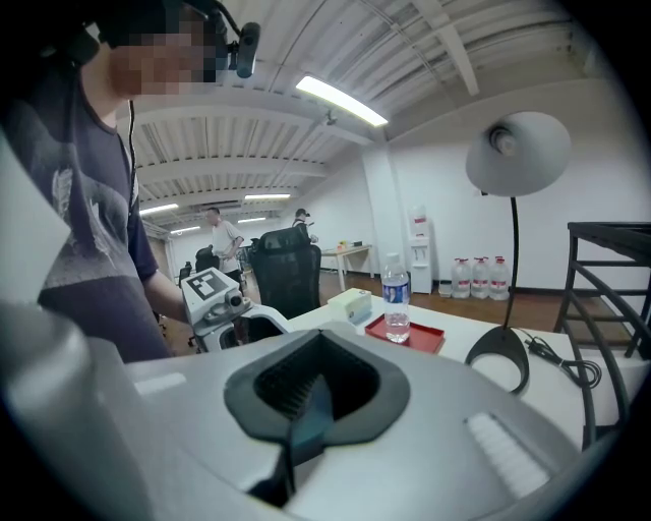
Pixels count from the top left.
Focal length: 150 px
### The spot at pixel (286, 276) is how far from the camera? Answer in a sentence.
The camera is separated from the spot at pixel (286, 276) by 104 centimeters.

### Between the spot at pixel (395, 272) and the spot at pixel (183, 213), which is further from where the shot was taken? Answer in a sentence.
Between the spot at pixel (183, 213) and the spot at pixel (395, 272), the one lying at greater depth is the spot at pixel (183, 213).

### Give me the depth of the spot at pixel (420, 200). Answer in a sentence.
The depth of the spot at pixel (420, 200) is 213 centimeters.

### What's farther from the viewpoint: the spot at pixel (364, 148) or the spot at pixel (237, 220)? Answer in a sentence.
Of the pair the spot at pixel (364, 148) and the spot at pixel (237, 220), the one farther out is the spot at pixel (237, 220).

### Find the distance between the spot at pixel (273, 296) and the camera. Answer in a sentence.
In camera coordinates, the spot at pixel (273, 296) has a depth of 102 centimeters.

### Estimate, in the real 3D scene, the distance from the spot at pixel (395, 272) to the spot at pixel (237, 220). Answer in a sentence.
From the spot at pixel (395, 272) to the spot at pixel (237, 220) it is 530 centimeters.

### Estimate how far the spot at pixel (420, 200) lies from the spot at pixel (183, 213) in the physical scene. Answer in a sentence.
From the spot at pixel (183, 213) to the spot at pixel (420, 200) it is 585 centimeters.

